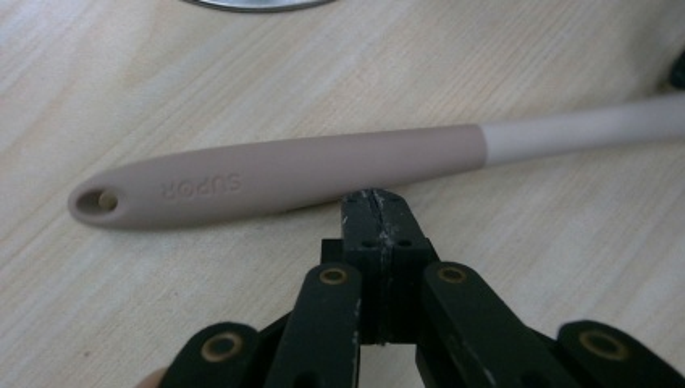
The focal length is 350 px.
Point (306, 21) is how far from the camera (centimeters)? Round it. 13 centimeters.
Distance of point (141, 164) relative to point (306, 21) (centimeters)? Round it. 8 centimeters.
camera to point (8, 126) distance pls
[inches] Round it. 5 inches.
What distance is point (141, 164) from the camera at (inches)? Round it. 4 inches.
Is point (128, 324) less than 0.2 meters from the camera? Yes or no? Yes.
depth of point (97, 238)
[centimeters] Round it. 12 centimeters.
